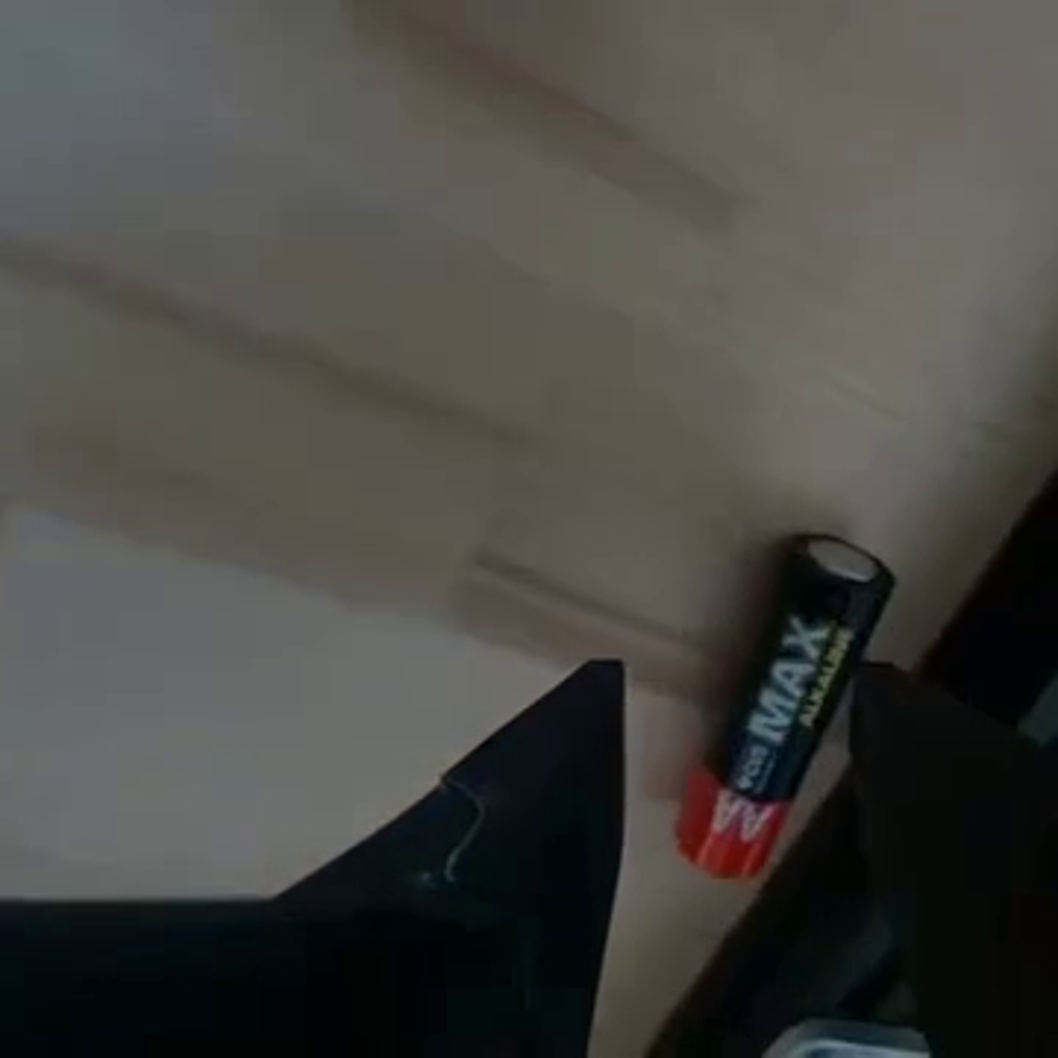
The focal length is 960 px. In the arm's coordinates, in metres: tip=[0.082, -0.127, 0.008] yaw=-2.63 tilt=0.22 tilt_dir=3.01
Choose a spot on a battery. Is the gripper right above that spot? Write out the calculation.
Battery: pixel (833, 577)
Where the gripper would land: (695, 601)
Gap right in the image ≈ 0.016 m
Gap up in the image ≈ 0.006 m
Image right, in the arm's axes = (cos(yaw), sin(yaw)) = (cos(-2.63), sin(-2.63)) = (-0.872, -0.490)
Image up, in the arm's axes = (-sin(yaw), cos(yaw)) = (0.490, -0.872)
Move = gap right × image right + gap up × image up = 0.016 × (-0.872, -0.490) + 0.006 × (0.490, -0.872) = (-0.011, -0.013) m
Target = tip + move = (0.082, -0.127) + (-0.011, -0.013) = (0.071, -0.140) m
Length of the move = √((-0.011)² + (-0.013)²) = 0.017 m
Lined up (within 0.02 m)? 0.017 < 0.02, so yes
